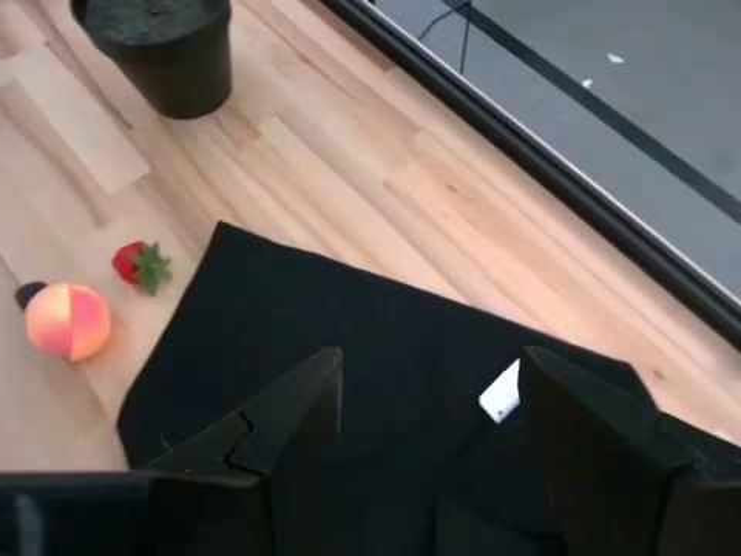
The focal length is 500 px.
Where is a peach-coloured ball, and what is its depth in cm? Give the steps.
Position in the image: (67, 311)
Edge pixels: (56, 353), (79, 286)
Size in pixels = sqrt((79 - 56)^2 + (353 - 286)^2) = 71 px
Real size ≈ 4.8 cm
Depth = focal length * real size / size in pixels = 500 * 4.8 / 71 = 33.8 cm
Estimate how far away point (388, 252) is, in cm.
41.8
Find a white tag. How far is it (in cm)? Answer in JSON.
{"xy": [499, 396], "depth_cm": 36.3}
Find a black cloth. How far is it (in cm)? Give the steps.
Position in the image: (277, 301)
Edge pixels: (336, 524), (422, 291)
Size in pixels = sqrt((422 - 336)^2 + (524 - 291)^2) = 248 px
Real size ≈ 17.8 cm
Depth = focal length * real size / size in pixels = 500 * 17.8 / 248 = 35.9 cm
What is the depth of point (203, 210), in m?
0.426
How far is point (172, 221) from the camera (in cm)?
42.0
